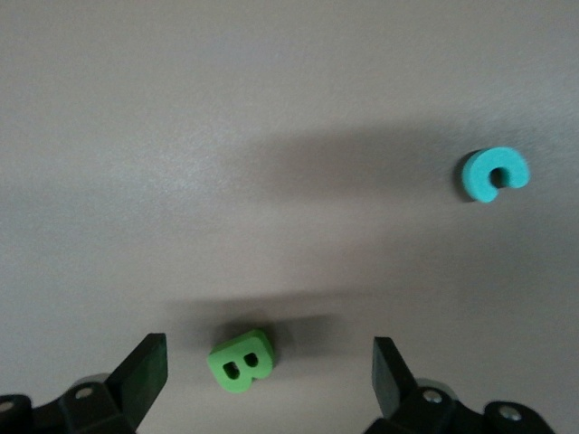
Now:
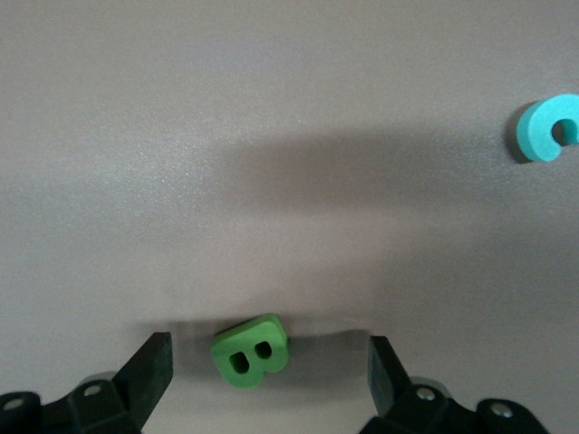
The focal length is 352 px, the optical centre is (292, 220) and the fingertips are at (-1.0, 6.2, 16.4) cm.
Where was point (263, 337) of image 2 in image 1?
[251, 349]
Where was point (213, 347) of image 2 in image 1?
[208, 356]
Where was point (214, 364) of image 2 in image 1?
[209, 369]
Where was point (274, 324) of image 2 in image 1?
[260, 339]
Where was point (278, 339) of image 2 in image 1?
[263, 351]
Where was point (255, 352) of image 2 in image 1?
[245, 361]
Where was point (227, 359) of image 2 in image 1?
[221, 367]
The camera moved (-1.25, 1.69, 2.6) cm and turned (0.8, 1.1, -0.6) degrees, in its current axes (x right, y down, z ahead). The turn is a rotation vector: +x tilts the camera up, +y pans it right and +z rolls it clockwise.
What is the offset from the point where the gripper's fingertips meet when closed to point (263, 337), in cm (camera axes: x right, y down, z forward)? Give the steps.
Match in image 1: (251, 349)
Lens distortion: small, but the point shifts too little to triangulate reliably
Estimated depth ≈ 14.5 cm
Right of the camera = (x − centre x) × depth / focal length = (263 − 292) × 14.5 / 352 = -1.2 cm
Down from the camera = (y − centre y) × depth / focal length = (337 − 220) × 14.5 / 352 = 4.8 cm
From the fingertips = (right, down, depth) − fingertips = (-1.2, 4.8, 14.5) − (-1.0, 6.2, 16.4) = (-0.2, -1.4, -1.9) cm
Between the fingers? maybe
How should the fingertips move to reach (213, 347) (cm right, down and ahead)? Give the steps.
Match in image 1: (208, 356)
Lens distortion: small
Corrected for the turn = (208, 356) rotated by (-0.8, -1.1, 0.6) degrees = (199, 361)
Disparity in x = 199 − 213 = -14 px
Pixels from centre = 199 − 292 = -93 px
Depth = (focal length × move right − pixels from centre × move ahead) / disparity = (352 × (-1.25) − (-93) × 2.6) / (-14) = (-440 − (-241.8)) / (-14) = -198.2 / (-14) = 14.2 cm
Right of the camera = (x − centre x) × depth / focal length = (213 − 292) × 14.2 / 352 = -3.2 cm
Down from the camera = (y − centre y) × depth / focal length = (347 − 220) × 14.2 / 352 = 5.1 cm
From the fingertips = (right, down, depth) − fingertips = (-3.2, 5.1, 14.2) − (-1.0, 6.2, 16.4) = (-2.2, -1.1, -2.2) cm
Between the fingers? maybe
